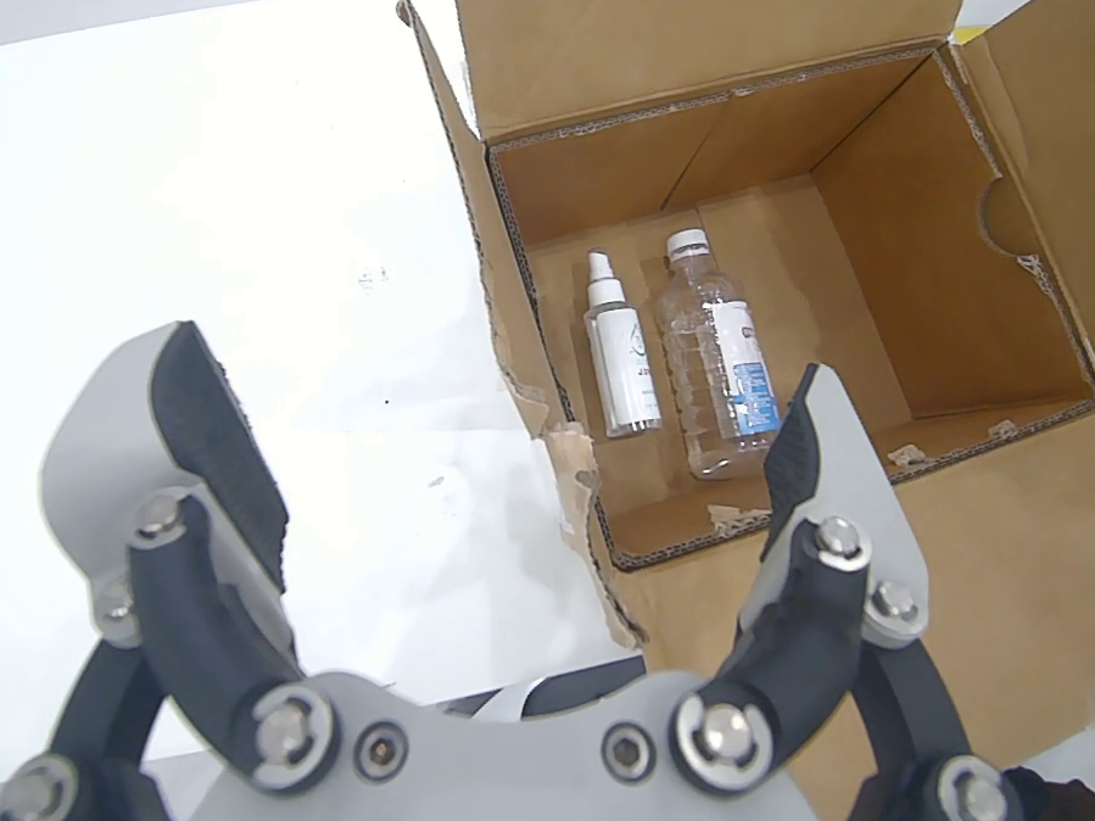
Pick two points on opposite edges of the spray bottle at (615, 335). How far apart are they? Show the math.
Actual size ≈ 13.7 cm
Endpoints: (599, 251), (635, 431)
Size in the image = sqrt((635 - 599)^2 + (431 - 251)^2) = 184 px
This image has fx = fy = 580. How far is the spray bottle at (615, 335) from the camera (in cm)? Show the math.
Depth = focal length * actual size / size in the image = 580 * 13.7 / 184 = 43.2 cm
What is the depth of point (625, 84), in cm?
31.9
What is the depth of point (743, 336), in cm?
39.8
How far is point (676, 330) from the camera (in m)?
0.42
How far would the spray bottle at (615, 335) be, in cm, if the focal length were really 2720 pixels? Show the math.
Depth = focal length * actual size / size in the image = 2720 * 13.7 / 184 = 202.5 cm
